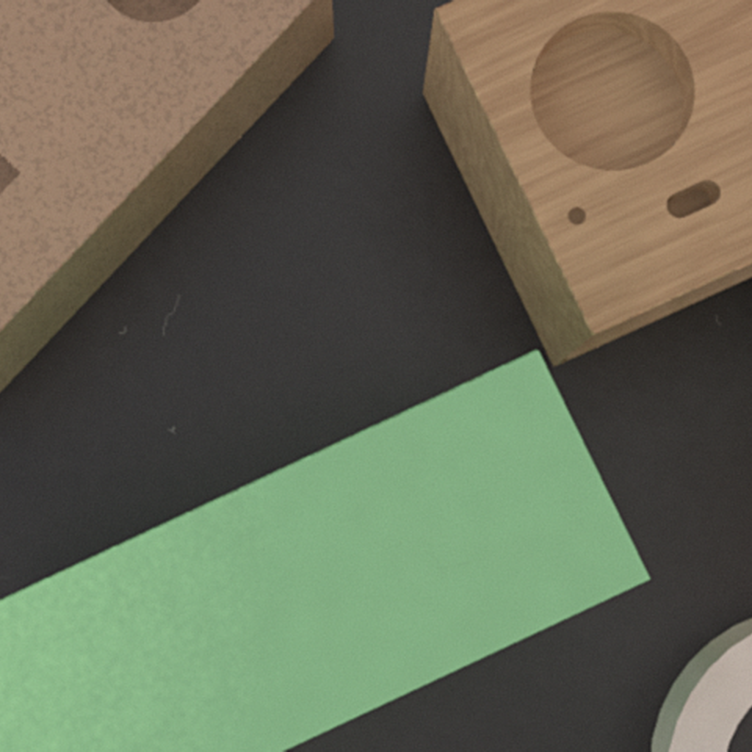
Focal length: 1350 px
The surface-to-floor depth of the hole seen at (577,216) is 4 mm.
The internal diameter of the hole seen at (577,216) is 5 mm.
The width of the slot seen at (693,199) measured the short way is 8 mm.
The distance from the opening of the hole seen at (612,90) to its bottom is 15 mm.
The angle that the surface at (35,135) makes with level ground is 0 degrees.
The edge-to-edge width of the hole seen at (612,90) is 47 mm.
